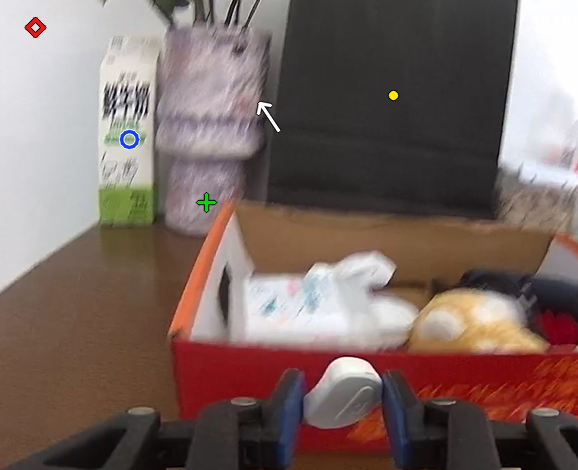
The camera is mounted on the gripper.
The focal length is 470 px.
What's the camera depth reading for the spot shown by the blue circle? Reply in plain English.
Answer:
Looks like 554 mm.
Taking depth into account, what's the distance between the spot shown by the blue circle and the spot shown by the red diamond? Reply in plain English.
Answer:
Roughly 306 mm.
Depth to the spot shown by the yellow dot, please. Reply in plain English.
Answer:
The camera is 493 mm from the spot shown by the yellow dot.
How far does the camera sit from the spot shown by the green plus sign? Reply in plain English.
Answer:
It's 554 mm away.
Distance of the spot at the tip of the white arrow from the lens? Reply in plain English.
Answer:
Around 535 mm.
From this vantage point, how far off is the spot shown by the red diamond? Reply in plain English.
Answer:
Maybe 616 mm.
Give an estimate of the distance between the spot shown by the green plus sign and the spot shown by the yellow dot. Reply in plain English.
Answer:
About 247 mm.
